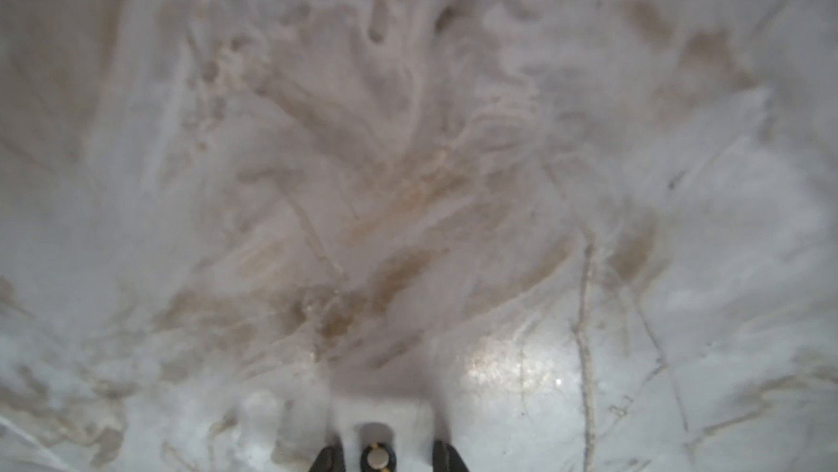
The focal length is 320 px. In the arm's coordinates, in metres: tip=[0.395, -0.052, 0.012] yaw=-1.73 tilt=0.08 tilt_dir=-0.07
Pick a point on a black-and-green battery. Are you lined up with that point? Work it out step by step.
Black-and-green battery: pixel (378, 458)
Going straight down, the gripper lands at: (390, 462)
Offset right in the image ≈ -0.004 m
Offset up in the image ≈ 0.004 m
Image right, in the arm's axes = (cos(yaw), sin(yaw)) = (cos(-1.73), sin(-1.73)) = (-0.159, -0.987)
Image up, in the arm's axes = (-sin(yaw), cos(yaw)) = (0.987, -0.159)
Move = offset right × image right + offset up × image up = -0.004 × (-0.159, -0.987) + 0.004 × (0.987, -0.159) = (0.005, 0.003) m
New position = tip + move = (0.395, -0.052) + (0.005, 0.003) = (0.400, -0.049) m
Length of the move = √(0.005² + 0.003²) = 0.006 m
Lined up (within 0.02 m)? 0.006 < 0.02, so yes
